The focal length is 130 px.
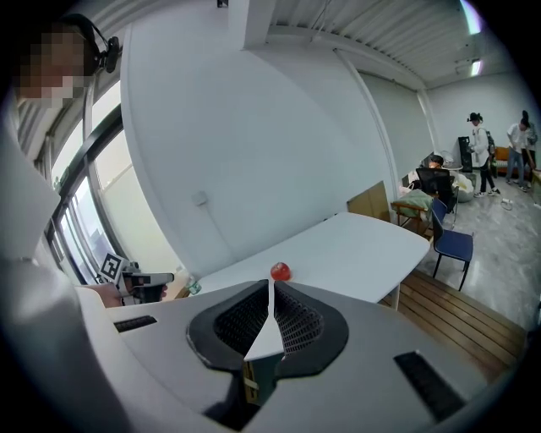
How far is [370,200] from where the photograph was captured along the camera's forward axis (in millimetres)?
1084

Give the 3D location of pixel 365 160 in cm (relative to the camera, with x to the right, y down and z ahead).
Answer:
(89.9, -55.4, 102.4)

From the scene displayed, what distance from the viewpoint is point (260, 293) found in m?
0.092

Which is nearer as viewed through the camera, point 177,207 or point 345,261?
point 345,261

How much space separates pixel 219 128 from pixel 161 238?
1098 millimetres

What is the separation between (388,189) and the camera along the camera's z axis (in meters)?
1.155

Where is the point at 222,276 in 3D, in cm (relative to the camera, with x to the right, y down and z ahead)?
(-31.1, 37.1, 72.2)

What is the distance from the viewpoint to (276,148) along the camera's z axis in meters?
0.831

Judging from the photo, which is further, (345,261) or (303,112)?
(303,112)

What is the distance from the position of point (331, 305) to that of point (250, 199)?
82.6 cm

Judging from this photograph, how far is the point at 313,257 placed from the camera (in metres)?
0.560

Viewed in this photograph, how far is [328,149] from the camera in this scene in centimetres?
91.8

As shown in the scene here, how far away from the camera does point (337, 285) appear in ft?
1.223

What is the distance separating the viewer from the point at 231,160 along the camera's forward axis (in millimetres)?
777

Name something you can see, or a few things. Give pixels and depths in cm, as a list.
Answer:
- apple (279, 271): 47.3 cm

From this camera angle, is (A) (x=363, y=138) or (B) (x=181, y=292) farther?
(A) (x=363, y=138)

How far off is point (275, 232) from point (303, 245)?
282mm

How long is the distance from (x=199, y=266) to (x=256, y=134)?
1.026 metres
